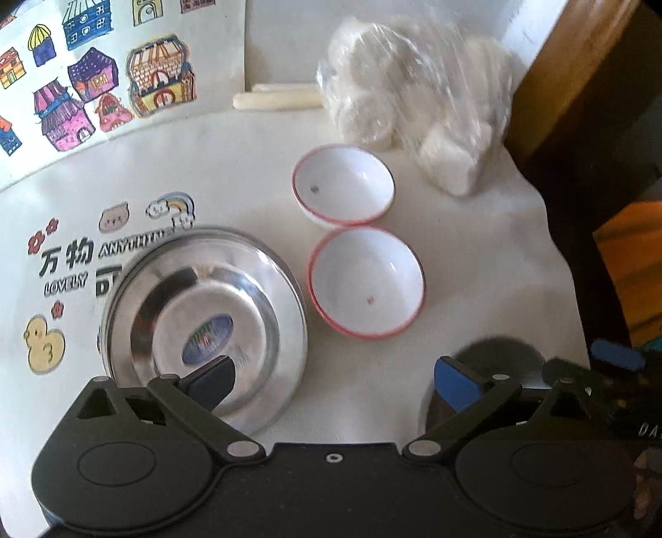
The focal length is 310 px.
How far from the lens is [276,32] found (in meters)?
0.247

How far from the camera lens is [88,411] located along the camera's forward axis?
6.4 cm

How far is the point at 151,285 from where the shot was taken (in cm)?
22.3

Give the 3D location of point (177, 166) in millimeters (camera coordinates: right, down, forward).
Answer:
(-177, -136, 290)

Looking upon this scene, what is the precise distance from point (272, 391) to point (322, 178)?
7.87 inches

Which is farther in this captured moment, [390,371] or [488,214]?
[488,214]

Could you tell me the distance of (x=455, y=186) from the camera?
11.11 inches

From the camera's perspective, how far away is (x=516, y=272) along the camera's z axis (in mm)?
293

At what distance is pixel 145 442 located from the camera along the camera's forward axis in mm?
53

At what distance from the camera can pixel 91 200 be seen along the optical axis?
10.41 inches

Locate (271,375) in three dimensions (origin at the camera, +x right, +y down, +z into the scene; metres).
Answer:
(-0.047, 0.062, 0.212)

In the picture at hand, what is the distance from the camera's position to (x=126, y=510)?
33 millimetres

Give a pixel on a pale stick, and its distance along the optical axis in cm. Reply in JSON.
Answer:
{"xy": [277, 99], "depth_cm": 31.3}

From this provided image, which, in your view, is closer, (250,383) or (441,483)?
(441,483)

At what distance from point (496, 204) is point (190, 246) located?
0.327 metres

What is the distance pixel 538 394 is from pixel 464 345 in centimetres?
19.1

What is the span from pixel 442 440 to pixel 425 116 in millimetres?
292

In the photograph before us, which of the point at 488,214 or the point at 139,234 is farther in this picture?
the point at 488,214
